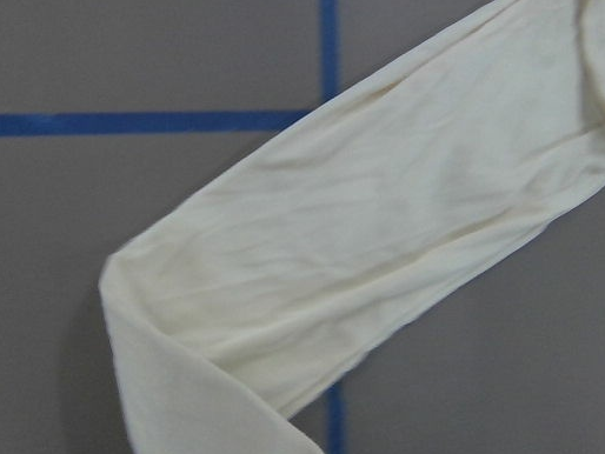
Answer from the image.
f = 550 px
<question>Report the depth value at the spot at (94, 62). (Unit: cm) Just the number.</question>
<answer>26.8</answer>
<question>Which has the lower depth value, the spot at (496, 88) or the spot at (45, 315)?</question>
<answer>spot at (45, 315)</answer>
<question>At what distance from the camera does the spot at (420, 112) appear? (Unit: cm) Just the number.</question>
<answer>30.6</answer>
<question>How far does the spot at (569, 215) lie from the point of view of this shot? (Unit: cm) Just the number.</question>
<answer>34.0</answer>
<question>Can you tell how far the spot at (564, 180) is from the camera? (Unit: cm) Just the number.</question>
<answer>33.3</answer>
